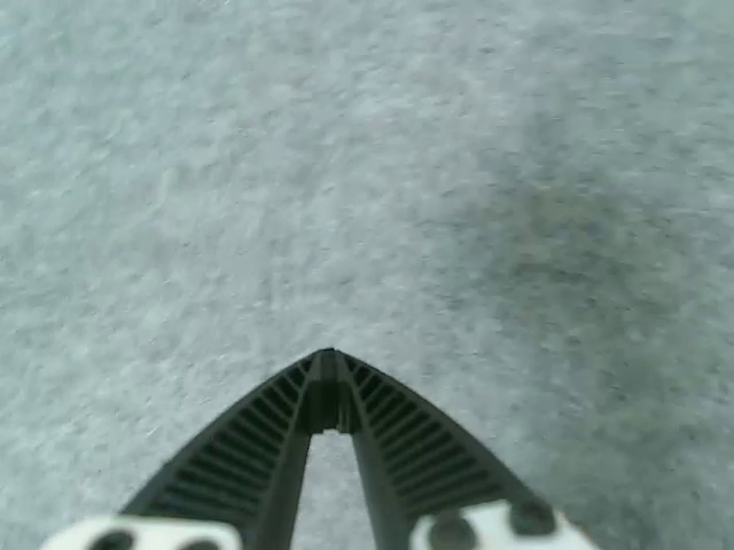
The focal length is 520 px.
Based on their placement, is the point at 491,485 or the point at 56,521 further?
the point at 56,521

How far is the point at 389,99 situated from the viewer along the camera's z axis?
0.958 feet

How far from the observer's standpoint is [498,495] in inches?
3.20

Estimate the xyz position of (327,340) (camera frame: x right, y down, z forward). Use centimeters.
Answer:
(-2.0, 3.5, 27.9)

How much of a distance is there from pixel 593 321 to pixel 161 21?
1.002ft

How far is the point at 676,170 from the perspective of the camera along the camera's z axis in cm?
26.5

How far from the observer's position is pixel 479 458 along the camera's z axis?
90 millimetres

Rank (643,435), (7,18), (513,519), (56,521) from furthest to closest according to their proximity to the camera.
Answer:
1. (7,18)
2. (56,521)
3. (643,435)
4. (513,519)

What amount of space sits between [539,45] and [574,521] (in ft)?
0.81

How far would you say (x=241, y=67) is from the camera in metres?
0.31

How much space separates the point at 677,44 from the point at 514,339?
17.9 cm

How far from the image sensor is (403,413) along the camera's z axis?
10.6 cm

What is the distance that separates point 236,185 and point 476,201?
0.14m

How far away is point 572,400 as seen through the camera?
0.26m

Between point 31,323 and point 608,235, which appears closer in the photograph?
point 608,235

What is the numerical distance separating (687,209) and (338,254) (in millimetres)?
180

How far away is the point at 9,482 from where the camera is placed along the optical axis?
294mm

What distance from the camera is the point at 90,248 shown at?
12.04 inches

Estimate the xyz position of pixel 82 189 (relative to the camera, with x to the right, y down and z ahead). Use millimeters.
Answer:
(-169, -52, 311)

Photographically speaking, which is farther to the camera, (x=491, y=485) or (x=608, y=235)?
(x=608, y=235)

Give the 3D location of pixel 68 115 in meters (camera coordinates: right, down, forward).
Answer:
(-0.182, -0.099, 0.317)

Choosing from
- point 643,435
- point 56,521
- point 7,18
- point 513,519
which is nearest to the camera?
point 513,519

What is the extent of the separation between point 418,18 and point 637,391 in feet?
0.76
